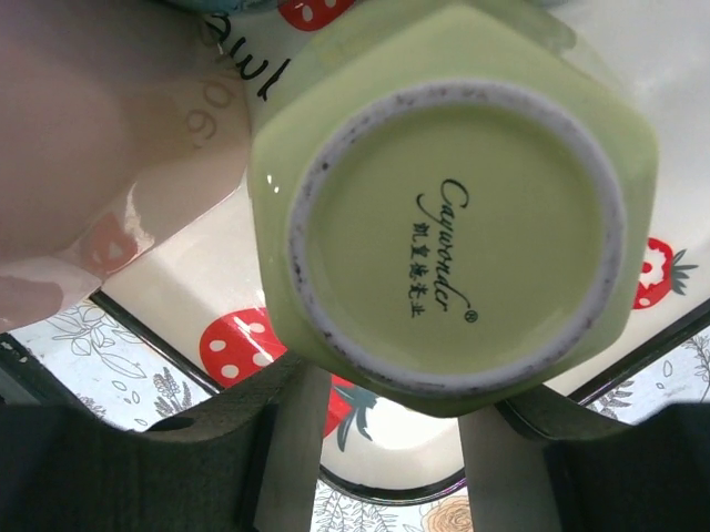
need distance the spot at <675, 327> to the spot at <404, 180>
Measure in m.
~0.157 meters
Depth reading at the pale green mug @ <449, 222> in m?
~0.077 meters
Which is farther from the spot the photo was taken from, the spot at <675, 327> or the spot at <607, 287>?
the spot at <675, 327>
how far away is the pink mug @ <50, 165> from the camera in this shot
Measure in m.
~0.085 meters
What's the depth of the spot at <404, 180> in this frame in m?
~0.075 meters
